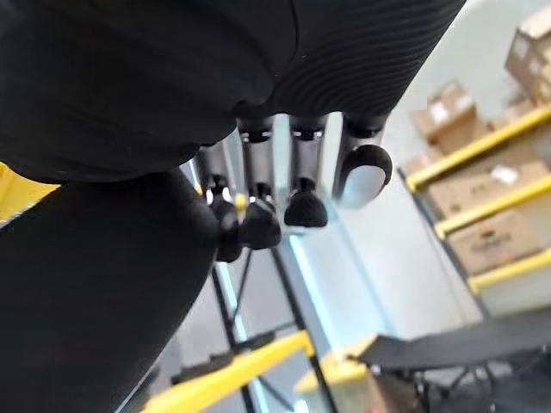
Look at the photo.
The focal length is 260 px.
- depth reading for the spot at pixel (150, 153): 9 centimeters.
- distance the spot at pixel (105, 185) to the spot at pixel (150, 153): 8 centimeters.
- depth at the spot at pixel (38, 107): 6 centimeters.
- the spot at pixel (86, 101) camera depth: 6 centimeters.
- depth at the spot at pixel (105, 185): 14 centimeters.
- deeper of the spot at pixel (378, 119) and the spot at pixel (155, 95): The spot at pixel (378, 119).
